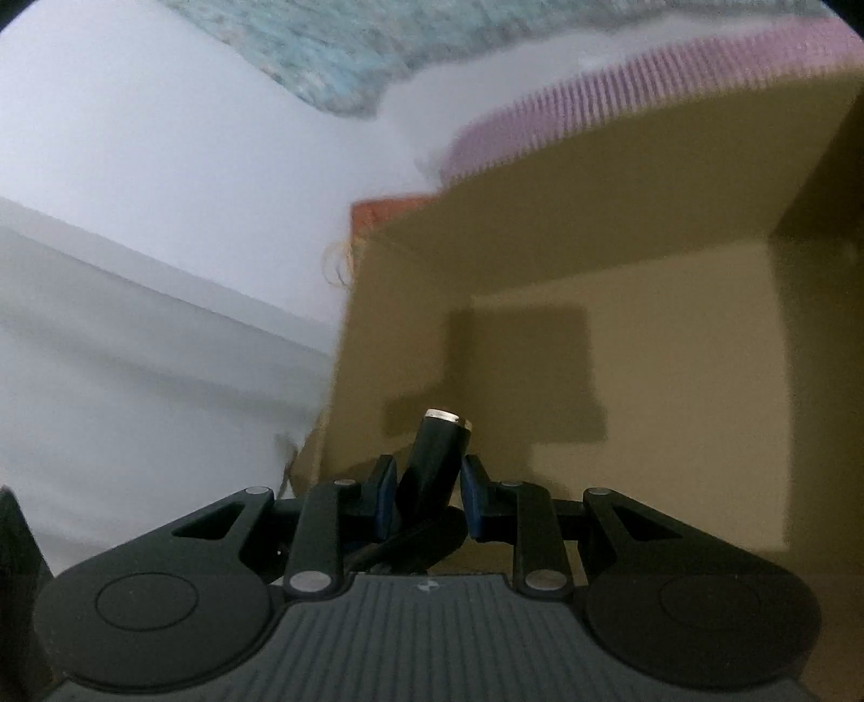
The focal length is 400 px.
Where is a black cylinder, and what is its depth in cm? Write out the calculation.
Position in the image: (432, 470)
Edge pixels: (412, 526), (451, 413)
Size in pixels = sqrt((451 - 412)^2 + (526 - 413)^2) = 120 px
Physical size: about 3.9 cm
Distance = focal length * physical size / size in pixels = 400 * 3.9 / 120 = 13.0 cm
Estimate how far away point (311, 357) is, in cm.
112.2
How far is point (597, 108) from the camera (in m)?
0.28
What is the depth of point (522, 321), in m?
0.28
